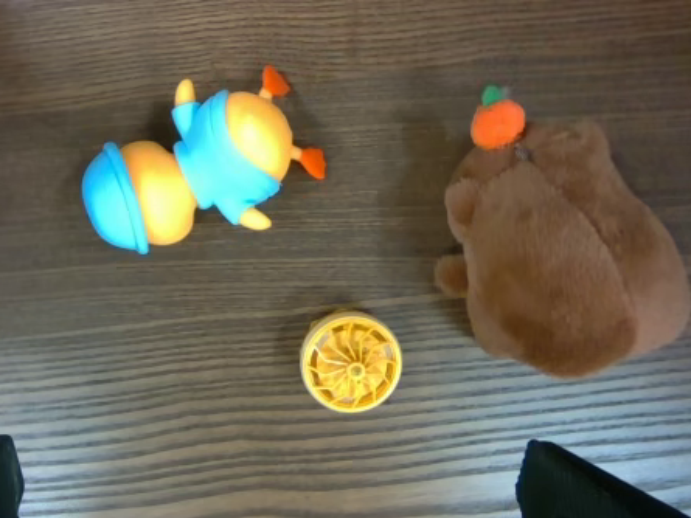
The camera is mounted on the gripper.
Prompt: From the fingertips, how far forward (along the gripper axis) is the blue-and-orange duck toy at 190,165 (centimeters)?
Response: 16.0cm

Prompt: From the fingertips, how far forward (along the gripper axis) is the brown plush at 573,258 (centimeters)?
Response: 10.3cm

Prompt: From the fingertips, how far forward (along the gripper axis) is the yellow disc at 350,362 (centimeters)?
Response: 13.9cm

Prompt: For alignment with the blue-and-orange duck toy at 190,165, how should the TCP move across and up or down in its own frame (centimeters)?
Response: 3.9cm to the left and 2.2cm up

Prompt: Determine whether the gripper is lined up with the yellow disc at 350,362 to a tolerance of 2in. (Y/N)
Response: N

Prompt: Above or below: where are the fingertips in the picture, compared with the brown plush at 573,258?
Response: Below

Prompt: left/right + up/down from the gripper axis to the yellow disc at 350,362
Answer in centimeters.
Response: 3.7cm to the right and 7.1cm down

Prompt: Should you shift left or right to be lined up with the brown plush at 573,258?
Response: Right

